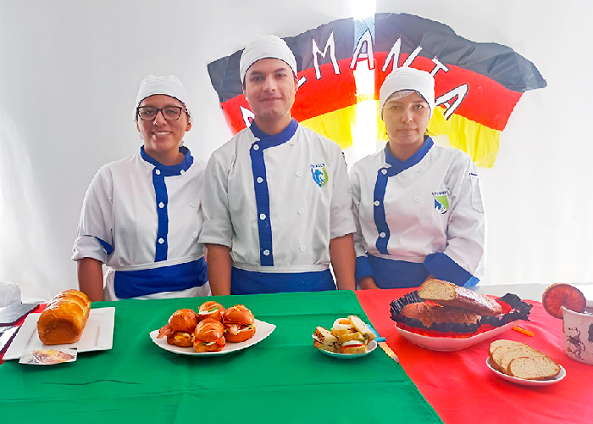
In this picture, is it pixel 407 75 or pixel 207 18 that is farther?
pixel 207 18

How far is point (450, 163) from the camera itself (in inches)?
78.7

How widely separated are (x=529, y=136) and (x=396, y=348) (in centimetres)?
274

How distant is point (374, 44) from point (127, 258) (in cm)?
223

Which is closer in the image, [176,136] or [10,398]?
[10,398]

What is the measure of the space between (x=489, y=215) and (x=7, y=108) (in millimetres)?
3606

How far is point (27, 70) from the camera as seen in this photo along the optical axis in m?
3.22

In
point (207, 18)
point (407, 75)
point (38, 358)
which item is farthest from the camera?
point (207, 18)

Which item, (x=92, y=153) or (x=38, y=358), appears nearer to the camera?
(x=38, y=358)

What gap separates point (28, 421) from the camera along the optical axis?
0.83m

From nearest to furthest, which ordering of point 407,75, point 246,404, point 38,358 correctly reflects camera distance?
point 246,404 < point 38,358 < point 407,75

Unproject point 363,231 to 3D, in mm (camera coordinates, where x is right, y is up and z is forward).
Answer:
(309, -91, 2074)

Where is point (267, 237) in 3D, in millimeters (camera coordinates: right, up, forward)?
(-122, -108, 1892)

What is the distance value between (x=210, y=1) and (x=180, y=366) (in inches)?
110

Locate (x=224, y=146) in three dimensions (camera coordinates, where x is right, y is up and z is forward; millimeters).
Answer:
(-320, 290, 2002)

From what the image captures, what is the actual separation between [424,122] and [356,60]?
4.55 feet

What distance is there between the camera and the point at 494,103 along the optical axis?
3.22 meters

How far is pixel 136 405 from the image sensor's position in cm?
88

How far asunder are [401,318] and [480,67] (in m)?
2.66

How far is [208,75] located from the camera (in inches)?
125

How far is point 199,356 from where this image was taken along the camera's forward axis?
1.08m

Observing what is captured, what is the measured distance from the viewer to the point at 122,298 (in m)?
2.01

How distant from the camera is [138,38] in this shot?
10.3 feet
